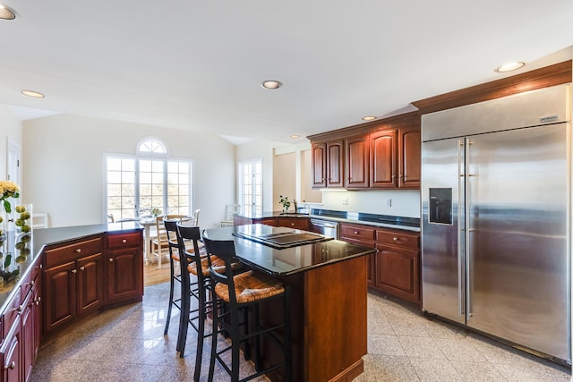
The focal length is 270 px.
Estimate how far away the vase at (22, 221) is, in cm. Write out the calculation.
Endpoints: (22, 205), (22, 233)
Real size: about 27.2 cm
Size in pixels = 233 - 205 = 28 px
Distance from the camera = focal length * real size / size in pixels = 270 * 27.2 / 28 = 262.3 cm
